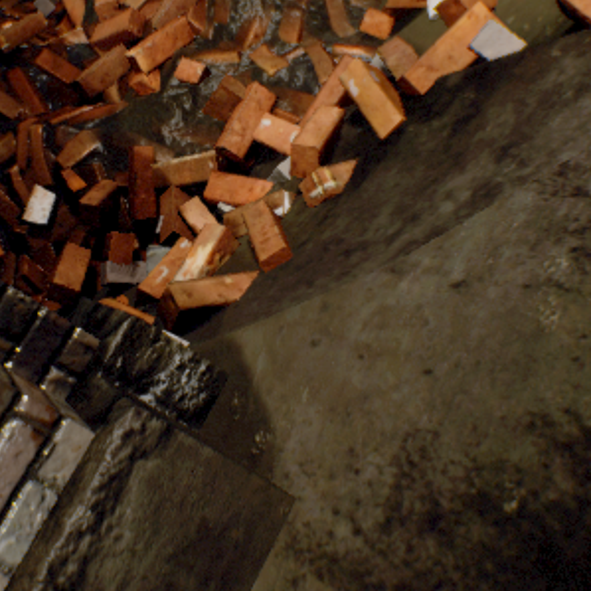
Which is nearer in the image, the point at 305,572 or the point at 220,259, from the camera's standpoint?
the point at 305,572

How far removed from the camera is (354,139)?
6.88ft

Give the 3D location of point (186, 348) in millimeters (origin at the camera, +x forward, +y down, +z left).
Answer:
(1487, 119, 264)

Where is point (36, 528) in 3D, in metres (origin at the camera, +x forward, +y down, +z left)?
(1.16, 0.43, 0.49)

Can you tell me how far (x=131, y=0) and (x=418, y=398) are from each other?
2.59 m

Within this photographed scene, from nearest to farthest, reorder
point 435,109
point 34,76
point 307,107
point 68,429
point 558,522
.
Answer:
point 558,522, point 68,429, point 435,109, point 307,107, point 34,76

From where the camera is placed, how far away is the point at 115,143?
8.56 feet

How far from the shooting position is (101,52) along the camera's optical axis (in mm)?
2981

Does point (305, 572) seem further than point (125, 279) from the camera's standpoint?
No

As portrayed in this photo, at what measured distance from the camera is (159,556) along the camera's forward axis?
3.88 ft

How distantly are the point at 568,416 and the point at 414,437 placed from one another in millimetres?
265

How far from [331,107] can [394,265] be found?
3.12 ft

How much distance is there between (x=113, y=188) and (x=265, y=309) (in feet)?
4.38

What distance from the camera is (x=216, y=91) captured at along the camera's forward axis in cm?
256

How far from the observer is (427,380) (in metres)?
1.28

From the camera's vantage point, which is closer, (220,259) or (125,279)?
(220,259)

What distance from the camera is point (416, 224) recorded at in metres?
1.53

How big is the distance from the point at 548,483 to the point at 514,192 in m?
0.59

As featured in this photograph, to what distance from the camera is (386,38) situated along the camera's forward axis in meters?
2.69

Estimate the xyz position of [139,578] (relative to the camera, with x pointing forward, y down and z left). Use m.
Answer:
(1.16, 0.50, 0.29)

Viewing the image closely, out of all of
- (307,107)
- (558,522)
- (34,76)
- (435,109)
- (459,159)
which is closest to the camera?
(558,522)

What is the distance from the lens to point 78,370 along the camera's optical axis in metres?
1.46

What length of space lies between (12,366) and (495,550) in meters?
1.00
